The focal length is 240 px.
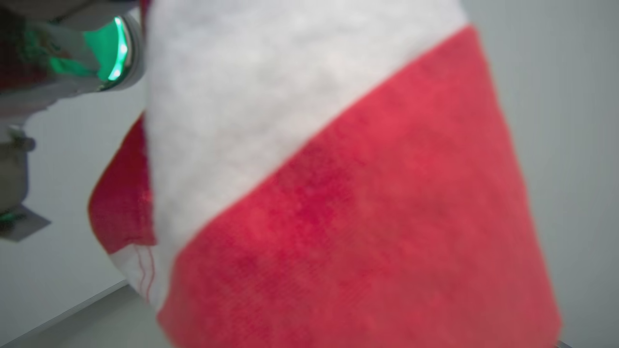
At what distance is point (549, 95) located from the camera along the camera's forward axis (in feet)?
1.215

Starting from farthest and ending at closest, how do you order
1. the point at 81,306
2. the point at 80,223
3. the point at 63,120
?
the point at 81,306
the point at 80,223
the point at 63,120

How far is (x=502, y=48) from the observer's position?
1.268 feet

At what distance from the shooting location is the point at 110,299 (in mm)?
540

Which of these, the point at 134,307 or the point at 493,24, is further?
the point at 134,307

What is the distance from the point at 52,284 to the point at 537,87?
0.943 m

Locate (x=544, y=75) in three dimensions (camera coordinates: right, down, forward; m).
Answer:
(0.381, -0.159, 0.365)

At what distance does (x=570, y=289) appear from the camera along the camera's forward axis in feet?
1.416

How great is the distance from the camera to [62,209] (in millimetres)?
383

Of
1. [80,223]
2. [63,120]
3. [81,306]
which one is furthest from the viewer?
[81,306]

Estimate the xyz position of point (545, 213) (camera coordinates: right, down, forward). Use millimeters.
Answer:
(441, 75, 424)

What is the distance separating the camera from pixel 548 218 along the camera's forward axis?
424mm

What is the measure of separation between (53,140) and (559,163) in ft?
2.749

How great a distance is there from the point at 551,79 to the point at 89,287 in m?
0.935

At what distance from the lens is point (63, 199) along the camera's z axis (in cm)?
37.8

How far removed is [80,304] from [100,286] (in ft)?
0.180

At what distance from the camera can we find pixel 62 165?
1.197 ft

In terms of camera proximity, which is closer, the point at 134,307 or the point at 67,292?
the point at 67,292

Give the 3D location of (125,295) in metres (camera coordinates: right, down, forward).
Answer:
(-0.447, 0.298, 0.556)

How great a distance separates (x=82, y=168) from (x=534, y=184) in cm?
79.3

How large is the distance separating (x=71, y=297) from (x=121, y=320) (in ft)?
0.371

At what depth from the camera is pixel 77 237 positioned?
41.2 centimetres

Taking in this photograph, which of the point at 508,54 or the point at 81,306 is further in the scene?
the point at 81,306
